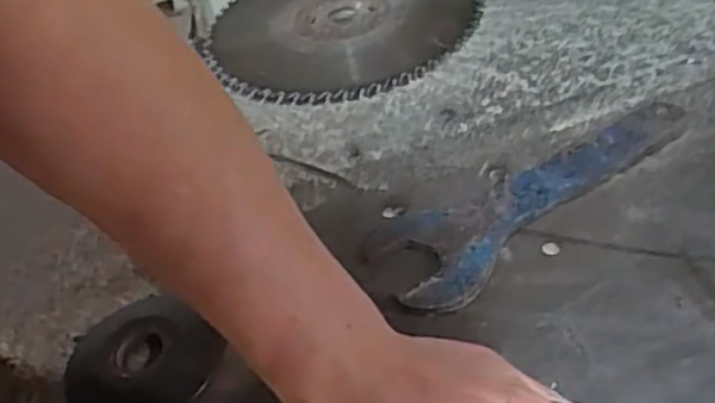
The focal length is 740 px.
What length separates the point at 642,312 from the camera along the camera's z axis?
0.47m

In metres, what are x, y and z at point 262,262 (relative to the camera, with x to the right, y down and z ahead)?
(-0.037, 0.024, 0.289)

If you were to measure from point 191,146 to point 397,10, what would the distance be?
0.56 metres

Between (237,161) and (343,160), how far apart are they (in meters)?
0.33

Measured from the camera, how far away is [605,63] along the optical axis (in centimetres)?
69.7

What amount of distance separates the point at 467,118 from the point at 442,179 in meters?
0.09

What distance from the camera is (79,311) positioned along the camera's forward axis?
20.80 inches

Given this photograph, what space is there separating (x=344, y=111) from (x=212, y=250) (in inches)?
16.03

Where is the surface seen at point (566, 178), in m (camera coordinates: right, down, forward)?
(0.159, -0.018, 0.565)

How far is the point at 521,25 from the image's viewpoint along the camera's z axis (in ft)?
2.49

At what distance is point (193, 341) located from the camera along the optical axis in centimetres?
49.0

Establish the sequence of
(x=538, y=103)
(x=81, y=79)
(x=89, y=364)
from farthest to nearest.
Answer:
(x=538, y=103), (x=89, y=364), (x=81, y=79)

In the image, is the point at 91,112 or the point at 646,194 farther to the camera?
the point at 646,194

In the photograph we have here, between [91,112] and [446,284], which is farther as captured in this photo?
[446,284]

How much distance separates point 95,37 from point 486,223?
0.33m

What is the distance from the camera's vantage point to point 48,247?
1.926 feet

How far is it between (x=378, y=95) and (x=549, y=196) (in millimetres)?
202

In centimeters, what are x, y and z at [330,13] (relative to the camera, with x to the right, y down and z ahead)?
(-3.0, -20.7, 82.1)

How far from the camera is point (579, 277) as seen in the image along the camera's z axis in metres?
0.50

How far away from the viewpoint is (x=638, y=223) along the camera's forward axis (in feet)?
1.75

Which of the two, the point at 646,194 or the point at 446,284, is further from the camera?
the point at 646,194

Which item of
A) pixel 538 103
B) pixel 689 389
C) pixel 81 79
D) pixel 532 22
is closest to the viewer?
pixel 81 79

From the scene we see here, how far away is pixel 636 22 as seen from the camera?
2.499ft
